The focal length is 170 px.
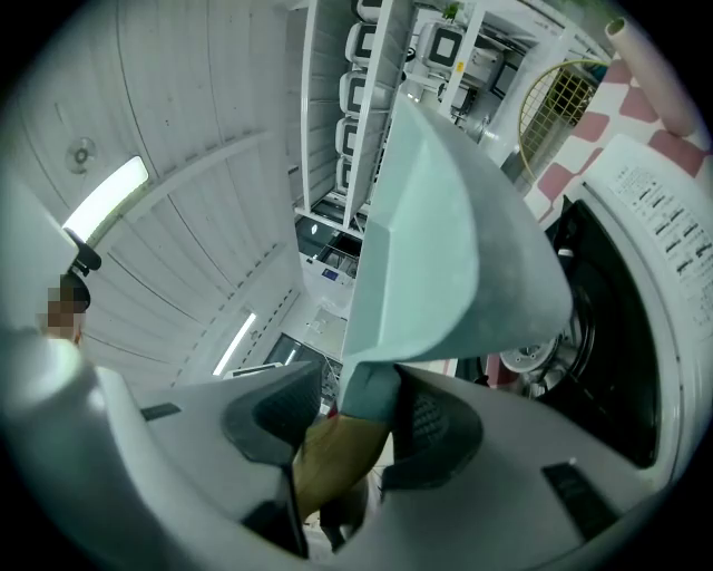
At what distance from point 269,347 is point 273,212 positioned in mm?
3441

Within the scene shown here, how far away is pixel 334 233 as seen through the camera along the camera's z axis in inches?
223.33

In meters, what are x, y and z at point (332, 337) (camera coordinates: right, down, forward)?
(-0.581, 1.290, 3.967)

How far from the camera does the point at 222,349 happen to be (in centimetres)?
248.8

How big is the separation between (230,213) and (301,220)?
4.303 meters

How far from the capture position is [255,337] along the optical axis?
3.611m

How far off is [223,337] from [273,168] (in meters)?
2.763

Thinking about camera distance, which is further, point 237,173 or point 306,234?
point 306,234

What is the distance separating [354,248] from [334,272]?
3.699 feet

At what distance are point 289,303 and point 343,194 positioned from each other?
3339 mm

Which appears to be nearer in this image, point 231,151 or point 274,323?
point 231,151

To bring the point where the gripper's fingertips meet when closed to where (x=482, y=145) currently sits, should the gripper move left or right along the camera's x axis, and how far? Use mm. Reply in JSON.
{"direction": "right", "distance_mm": 883}

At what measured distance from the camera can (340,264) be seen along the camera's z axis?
533.4 cm

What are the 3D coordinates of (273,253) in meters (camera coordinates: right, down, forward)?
(-1.512, -0.548, 2.888)

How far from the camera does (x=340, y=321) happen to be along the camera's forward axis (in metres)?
4.163

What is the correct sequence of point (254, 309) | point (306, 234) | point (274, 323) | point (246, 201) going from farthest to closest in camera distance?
point (306, 234) → point (274, 323) → point (254, 309) → point (246, 201)

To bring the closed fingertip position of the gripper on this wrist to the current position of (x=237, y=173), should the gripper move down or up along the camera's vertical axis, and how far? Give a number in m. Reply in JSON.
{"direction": "up", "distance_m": 1.325}

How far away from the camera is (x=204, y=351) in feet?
6.727

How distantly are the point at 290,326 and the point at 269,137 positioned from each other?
3.959 meters

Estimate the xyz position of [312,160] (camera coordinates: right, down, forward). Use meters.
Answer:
(-0.355, -0.995, 1.168)

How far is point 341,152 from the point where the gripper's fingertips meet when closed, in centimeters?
145.5

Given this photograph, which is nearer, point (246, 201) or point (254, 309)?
point (246, 201)

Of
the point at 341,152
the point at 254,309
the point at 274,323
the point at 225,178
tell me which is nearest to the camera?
the point at 341,152

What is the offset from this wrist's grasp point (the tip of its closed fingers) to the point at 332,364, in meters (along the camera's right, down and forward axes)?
(-0.590, 1.935, 3.850)

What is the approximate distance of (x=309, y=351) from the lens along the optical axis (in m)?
4.203

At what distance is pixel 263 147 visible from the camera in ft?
5.154

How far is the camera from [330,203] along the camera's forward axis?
235.14 inches
